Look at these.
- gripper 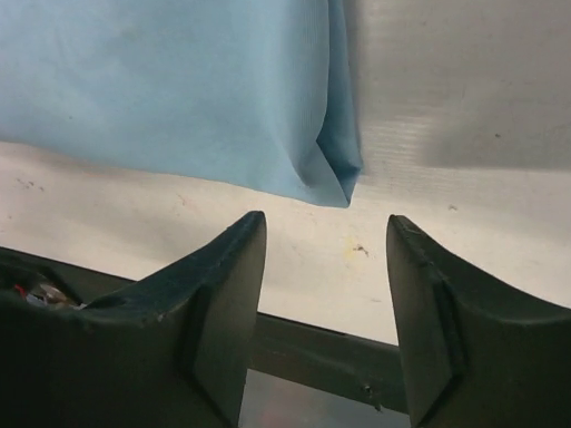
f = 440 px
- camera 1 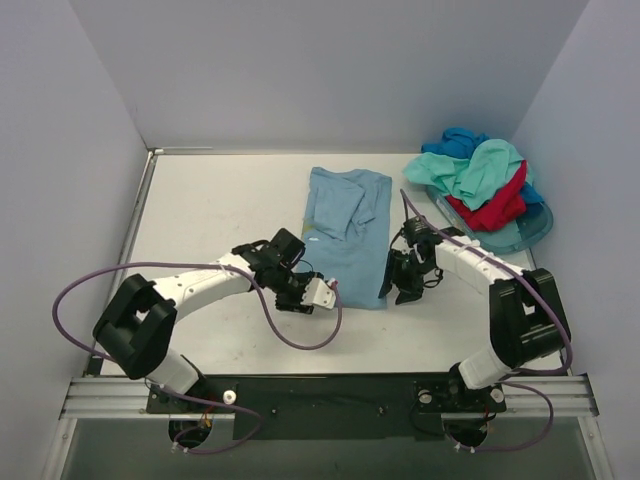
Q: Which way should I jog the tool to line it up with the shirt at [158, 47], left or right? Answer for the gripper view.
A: I'd say left.
